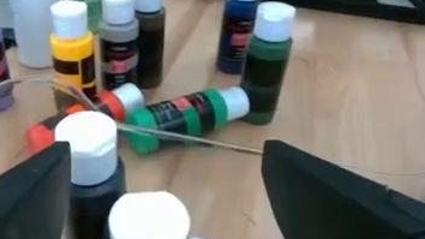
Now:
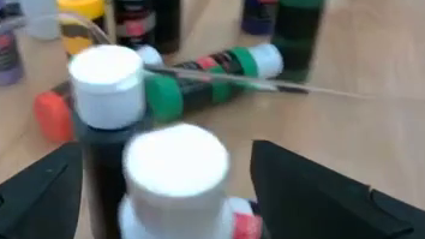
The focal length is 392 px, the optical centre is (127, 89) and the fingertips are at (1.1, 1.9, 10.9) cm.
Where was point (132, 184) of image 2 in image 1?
out of view
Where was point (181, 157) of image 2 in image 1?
[153, 220]
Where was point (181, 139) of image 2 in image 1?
[153, 204]
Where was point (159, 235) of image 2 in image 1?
out of view
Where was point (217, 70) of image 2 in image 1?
[191, 111]
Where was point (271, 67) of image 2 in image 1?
[239, 109]
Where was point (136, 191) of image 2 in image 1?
out of view
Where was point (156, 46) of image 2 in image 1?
[138, 83]
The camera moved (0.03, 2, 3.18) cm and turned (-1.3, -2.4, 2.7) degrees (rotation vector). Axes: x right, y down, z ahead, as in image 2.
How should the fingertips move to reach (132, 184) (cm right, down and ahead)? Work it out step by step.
Same point in image 1: out of view, so can't triangulate
Depth: about 10.8 cm
Right of the camera = (x - centre x) * depth / focal length = (132 - 127) * 10.8 / 392 = 0.1 cm
Down from the camera = (y - centre y) * depth / focal length = (184 - 89) * 10.8 / 392 = 2.6 cm
From the fingertips = (right, down, depth) - fingertips = (0.1, 2.6, 10.8) - (1.1, 1.9, 10.9) = (-1.0, 0.7, -0.1) cm
Between the fingers? yes
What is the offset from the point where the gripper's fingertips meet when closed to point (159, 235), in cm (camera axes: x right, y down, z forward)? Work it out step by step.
Same point in image 1: out of view, so can't triangulate
Depth: about 11.2 cm
Right of the camera = (x - centre x) * depth / focal length = (159 - 127) * 11.2 / 392 = 0.9 cm
Down from the camera = (y - centre y) * depth / focal length = (235 - 89) * 11.2 / 392 = 4.2 cm
From the fingertips = (right, down, depth) - fingertips = (0.9, 4.2, 11.2) - (1.1, 1.9, 10.9) = (-0.2, 2.3, 0.3) cm
Between the fingers? no
